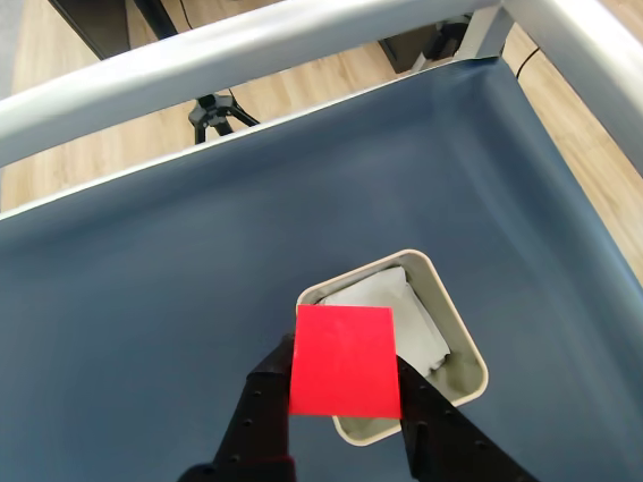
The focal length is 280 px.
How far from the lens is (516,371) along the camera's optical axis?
21.0cm

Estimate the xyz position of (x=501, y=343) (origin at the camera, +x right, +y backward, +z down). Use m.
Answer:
(0.139, -0.216, 0.079)

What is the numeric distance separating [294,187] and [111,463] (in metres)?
0.26

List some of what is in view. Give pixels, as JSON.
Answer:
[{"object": "tan box", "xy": [460, 351]}, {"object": "white metal frame rail", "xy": [247, 40]}, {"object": "red cube", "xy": [344, 362]}]

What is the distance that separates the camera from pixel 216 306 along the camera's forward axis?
229 millimetres

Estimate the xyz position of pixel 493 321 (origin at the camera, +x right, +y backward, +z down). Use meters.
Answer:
(0.135, -0.220, 0.064)

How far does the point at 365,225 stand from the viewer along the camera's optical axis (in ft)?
0.79

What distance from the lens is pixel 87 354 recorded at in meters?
0.22

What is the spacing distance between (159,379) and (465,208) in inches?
11.34

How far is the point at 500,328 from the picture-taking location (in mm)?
218

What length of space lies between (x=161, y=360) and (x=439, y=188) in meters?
0.27

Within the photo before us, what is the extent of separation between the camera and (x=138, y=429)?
208 mm

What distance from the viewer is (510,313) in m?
0.22

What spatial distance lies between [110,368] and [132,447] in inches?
2.41

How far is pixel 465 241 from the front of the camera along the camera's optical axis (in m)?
0.24
